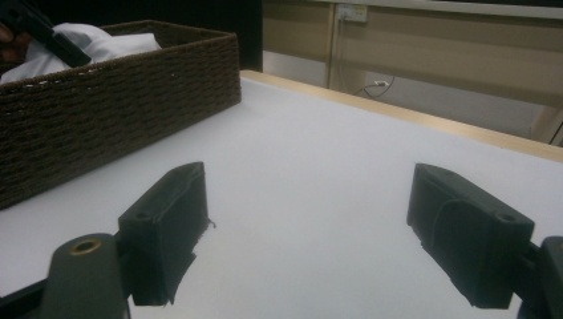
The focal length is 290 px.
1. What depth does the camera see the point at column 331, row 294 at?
9.2 inches
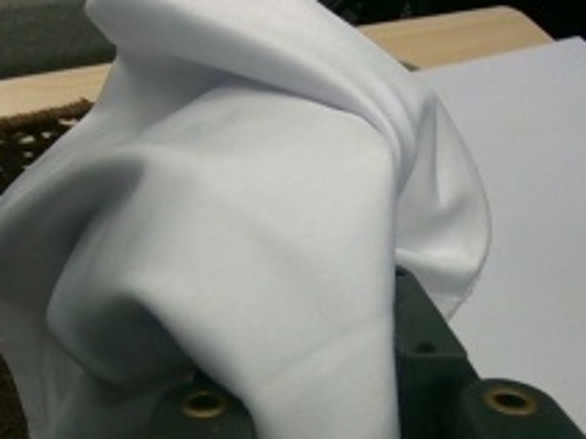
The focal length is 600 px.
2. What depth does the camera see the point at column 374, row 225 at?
3.7 inches
